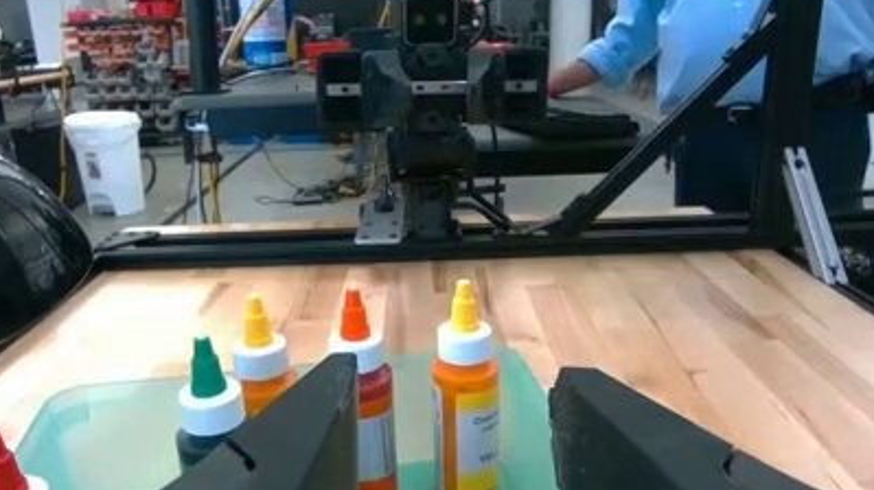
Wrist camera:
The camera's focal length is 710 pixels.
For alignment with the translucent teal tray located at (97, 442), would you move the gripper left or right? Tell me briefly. left
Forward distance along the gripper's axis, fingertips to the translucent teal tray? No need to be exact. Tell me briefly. Approximately 9 inches.
